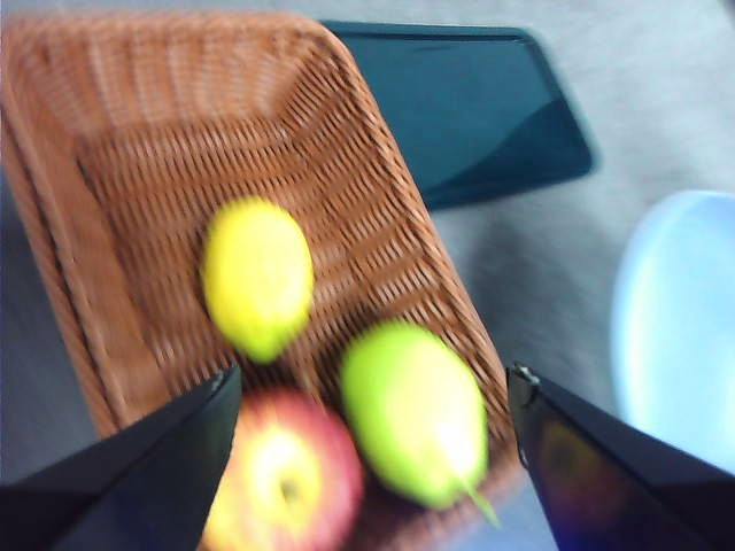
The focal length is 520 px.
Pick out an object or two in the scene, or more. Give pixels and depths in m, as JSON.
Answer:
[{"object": "basket", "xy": [128, 127], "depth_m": 0.302}, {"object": "lemon", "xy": [258, 277], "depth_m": 0.254}]

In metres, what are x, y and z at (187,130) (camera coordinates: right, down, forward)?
(-0.114, -0.089, 0.318)

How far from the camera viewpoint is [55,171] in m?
0.239

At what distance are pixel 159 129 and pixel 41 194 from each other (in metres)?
0.103

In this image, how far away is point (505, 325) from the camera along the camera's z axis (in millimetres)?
391

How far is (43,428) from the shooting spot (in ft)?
0.813

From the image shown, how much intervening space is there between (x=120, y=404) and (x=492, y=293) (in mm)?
268

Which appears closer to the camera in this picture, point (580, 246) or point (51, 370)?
point (51, 370)

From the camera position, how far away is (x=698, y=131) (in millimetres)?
611

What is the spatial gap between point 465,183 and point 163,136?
223 millimetres

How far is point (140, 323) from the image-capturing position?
0.869 ft

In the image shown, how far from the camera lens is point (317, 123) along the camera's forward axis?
33.5cm

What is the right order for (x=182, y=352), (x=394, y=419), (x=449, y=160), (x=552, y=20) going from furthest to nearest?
(x=552, y=20) > (x=449, y=160) > (x=182, y=352) > (x=394, y=419)

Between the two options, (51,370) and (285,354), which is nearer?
(51,370)

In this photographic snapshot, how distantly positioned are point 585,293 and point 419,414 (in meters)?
0.255

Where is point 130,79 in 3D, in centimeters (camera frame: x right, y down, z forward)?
(-13.4, -10.7, 28.6)

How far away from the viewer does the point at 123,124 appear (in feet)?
0.987

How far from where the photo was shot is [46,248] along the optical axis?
217mm
